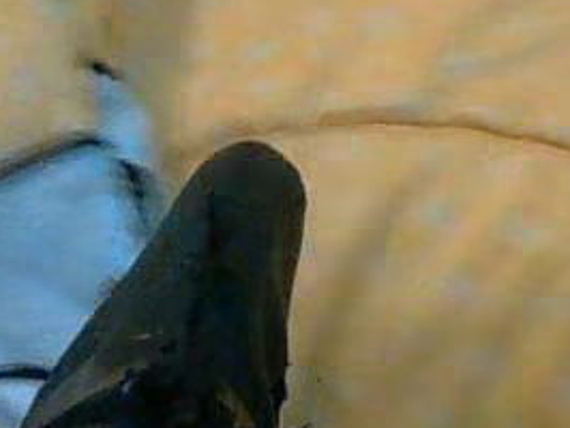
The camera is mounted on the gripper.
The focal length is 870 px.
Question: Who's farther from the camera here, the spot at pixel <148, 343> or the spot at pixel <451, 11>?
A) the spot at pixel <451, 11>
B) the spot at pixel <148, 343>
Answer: A

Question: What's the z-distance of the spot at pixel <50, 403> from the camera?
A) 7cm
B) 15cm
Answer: A

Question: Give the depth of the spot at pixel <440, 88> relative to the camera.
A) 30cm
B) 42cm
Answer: A

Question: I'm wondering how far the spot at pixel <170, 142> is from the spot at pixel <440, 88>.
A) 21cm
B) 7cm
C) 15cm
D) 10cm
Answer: D

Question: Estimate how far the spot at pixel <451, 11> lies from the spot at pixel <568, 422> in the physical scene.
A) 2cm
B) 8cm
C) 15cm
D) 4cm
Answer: C

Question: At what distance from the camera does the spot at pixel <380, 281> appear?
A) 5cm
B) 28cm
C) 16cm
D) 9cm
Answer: B

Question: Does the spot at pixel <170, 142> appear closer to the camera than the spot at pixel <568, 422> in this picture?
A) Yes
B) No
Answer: B

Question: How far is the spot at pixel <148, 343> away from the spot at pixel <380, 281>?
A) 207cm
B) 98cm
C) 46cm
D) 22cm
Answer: D

